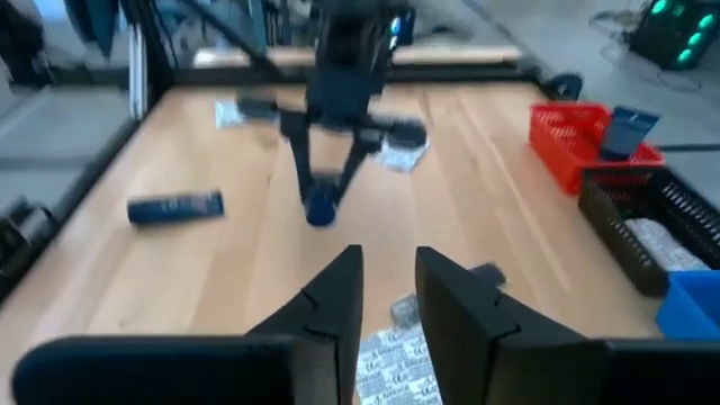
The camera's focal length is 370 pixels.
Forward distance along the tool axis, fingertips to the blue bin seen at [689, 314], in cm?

Around 14.9 centimetres

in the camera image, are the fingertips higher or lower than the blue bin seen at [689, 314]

Higher

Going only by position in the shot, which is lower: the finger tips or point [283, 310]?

Point [283, 310]

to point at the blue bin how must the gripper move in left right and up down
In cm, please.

25.9 centimetres right and 13.6 centimetres down

